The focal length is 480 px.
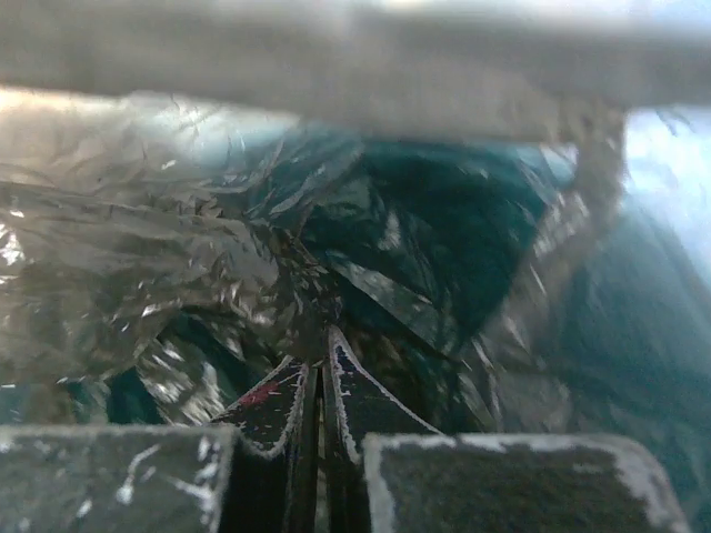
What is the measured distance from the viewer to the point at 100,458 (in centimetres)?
3.1

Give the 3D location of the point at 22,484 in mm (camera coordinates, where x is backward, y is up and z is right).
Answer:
(-30, -14, -22)

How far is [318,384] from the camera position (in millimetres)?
99

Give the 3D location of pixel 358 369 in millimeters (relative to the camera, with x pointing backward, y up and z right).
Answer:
(-105, -22, 1)

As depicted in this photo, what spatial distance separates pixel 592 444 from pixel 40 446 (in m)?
0.038

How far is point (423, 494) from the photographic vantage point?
31 mm

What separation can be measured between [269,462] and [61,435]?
0.016 meters

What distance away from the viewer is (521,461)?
0.107 ft

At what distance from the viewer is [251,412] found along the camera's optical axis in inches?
3.21

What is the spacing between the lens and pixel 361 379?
0.100 meters

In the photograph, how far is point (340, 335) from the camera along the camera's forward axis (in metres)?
0.133

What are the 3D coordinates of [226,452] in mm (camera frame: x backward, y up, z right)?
(-33, -13, -9)

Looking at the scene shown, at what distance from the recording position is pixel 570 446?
0.034 m

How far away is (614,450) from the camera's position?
0.111 ft
